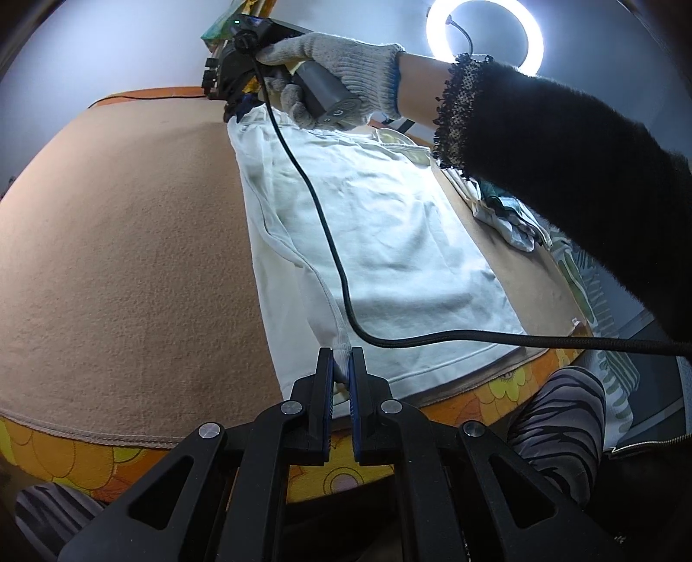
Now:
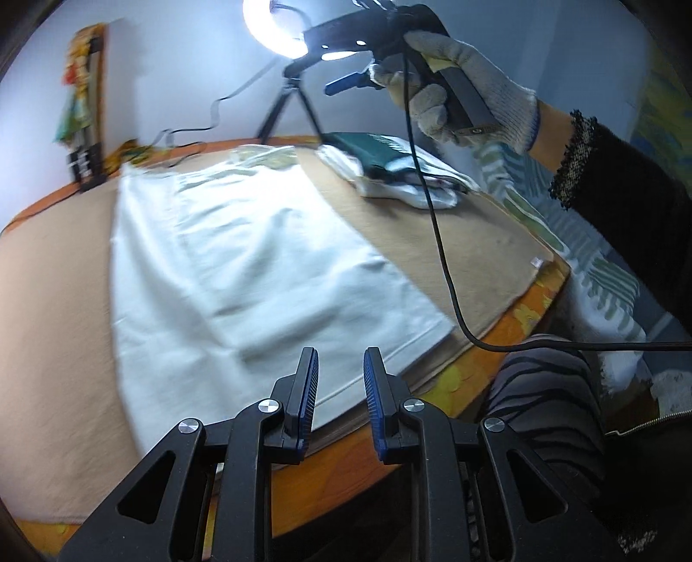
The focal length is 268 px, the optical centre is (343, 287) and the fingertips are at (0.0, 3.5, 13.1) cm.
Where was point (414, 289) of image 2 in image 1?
[509, 304]
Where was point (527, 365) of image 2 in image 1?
[570, 380]
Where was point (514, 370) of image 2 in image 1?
[559, 382]
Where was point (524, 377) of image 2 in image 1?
[566, 388]
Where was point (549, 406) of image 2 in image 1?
[578, 412]
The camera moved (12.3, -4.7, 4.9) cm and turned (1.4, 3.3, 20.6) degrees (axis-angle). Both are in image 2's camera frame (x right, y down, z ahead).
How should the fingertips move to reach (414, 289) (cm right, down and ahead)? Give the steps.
Match in image 1: (509, 304)
Lens distortion: too large to triangulate
Depth by eye: about 27.0 cm
Right of the camera = (x - centre x) * depth / focal length = (414 - 343) * 27.0 / 268 = 7.2 cm
Down from the camera = (y - centre y) * depth / focal length = (289 - 287) * 27.0 / 268 = 0.2 cm
Offset = (right, down, depth) - fingertips = (7.2, 0.2, 27.0) - (0.0, 3.5, 13.1) = (7.2, -3.3, 13.9) cm
Would the fingertips close on that exact spot? no
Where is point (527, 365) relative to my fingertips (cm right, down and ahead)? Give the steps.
Match in image 1: (570, 380)
Lens distortion: too large to triangulate
Depth by eye: about 18.3 cm
Right of the camera: about 15.8 cm
Down from the camera: about 6.7 cm
Offset = (right, down, depth) - fingertips = (15.8, 6.7, 18.3) - (0.0, 3.5, 13.1) = (15.8, 3.2, 5.2) cm
Would the fingertips close on that exact spot? no
